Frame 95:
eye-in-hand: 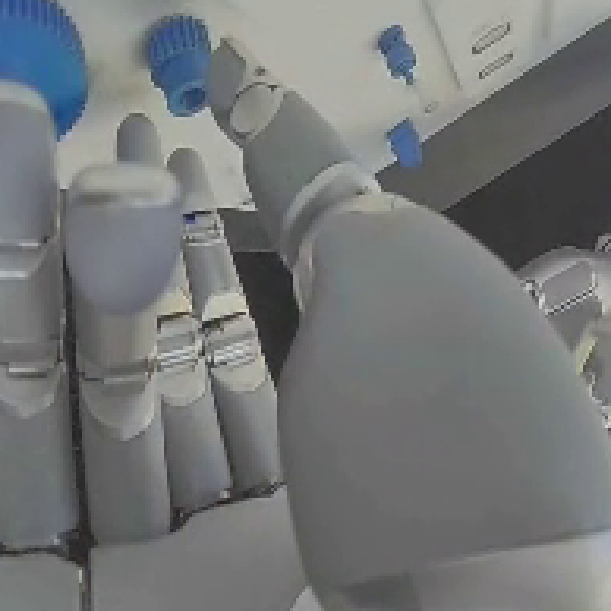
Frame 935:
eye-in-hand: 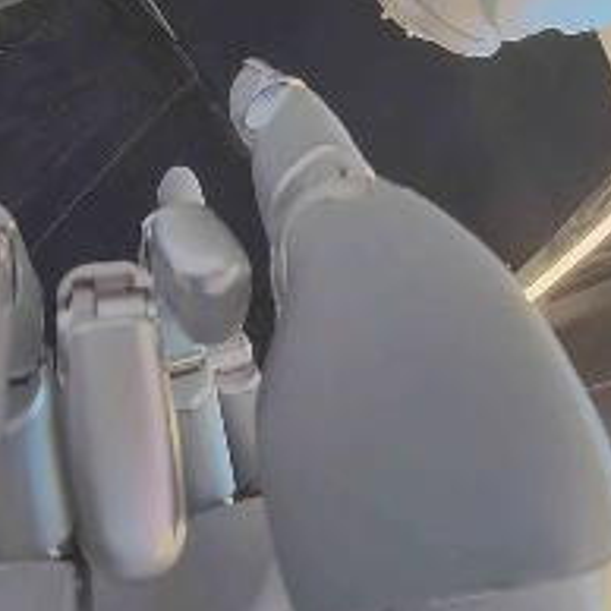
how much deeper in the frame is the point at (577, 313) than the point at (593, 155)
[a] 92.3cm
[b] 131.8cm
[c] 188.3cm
c
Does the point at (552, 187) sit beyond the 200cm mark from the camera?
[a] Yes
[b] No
b
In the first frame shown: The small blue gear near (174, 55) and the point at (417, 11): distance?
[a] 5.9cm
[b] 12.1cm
b
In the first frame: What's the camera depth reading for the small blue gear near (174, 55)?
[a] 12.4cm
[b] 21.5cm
a
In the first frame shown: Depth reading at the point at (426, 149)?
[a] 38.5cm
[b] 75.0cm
a
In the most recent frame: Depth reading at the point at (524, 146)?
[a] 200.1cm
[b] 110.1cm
b
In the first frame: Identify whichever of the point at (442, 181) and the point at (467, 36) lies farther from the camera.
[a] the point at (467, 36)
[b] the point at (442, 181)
b
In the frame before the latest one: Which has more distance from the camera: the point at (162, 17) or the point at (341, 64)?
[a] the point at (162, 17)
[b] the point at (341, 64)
b
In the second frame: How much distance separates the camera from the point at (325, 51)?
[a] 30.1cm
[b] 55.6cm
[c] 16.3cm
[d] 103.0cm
d
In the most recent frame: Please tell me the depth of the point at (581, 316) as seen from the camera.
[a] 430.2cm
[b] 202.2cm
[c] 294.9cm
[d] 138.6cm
c
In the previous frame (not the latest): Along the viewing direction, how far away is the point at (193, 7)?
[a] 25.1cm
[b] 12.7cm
b
